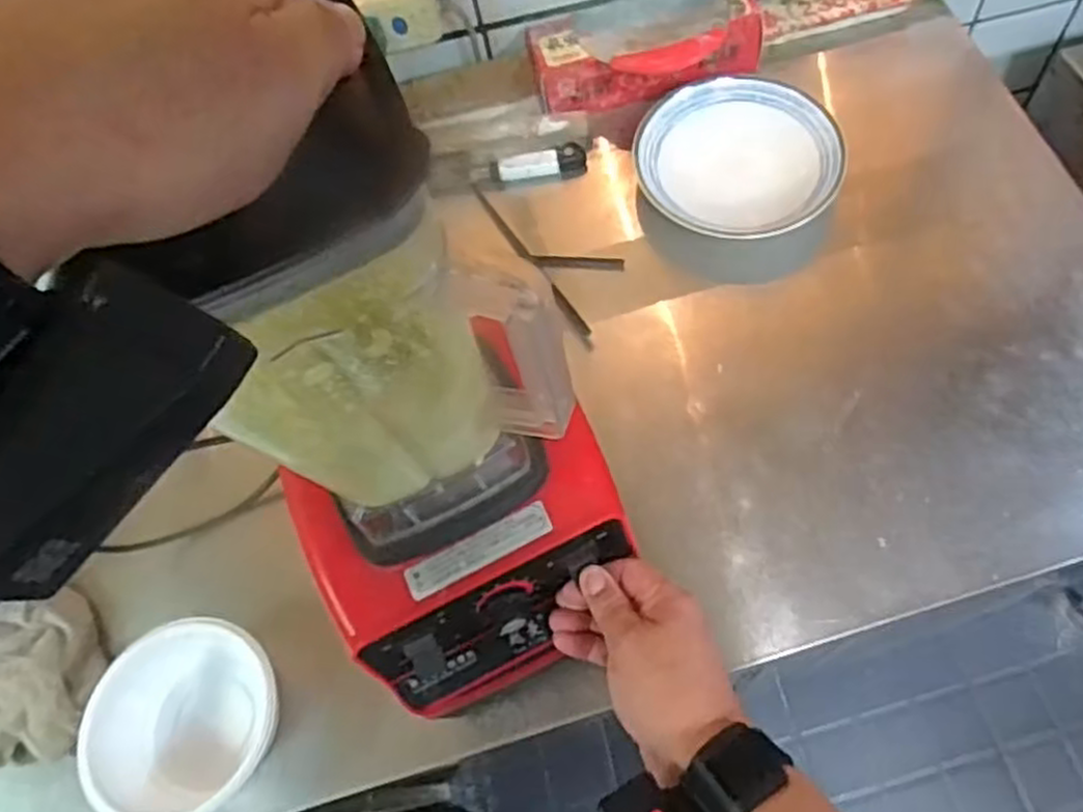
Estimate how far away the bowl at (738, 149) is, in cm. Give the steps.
Edge pixels: (632, 154), (846, 154)
True size ≈ 21.0 cm
Apparent size = 846 - 632 = 214 px
Focal length ≈ 780 px
Depth = focal length · true size / apparent size = 780 · 21.0 / 214 = 76.5 cm
